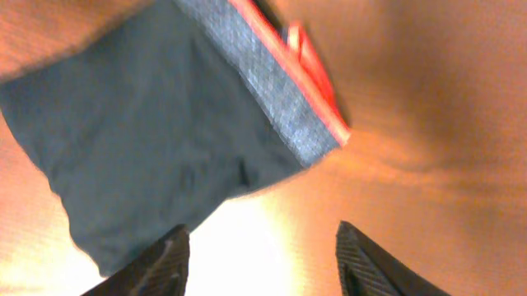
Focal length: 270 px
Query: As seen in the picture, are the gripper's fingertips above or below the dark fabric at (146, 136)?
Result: Below.
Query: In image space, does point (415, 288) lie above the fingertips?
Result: No.
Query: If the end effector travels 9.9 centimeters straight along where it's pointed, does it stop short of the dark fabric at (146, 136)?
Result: Yes.
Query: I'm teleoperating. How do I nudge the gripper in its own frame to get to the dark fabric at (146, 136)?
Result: 11.3 centimeters left, 2.8 centimeters down and 17.0 centimeters forward.
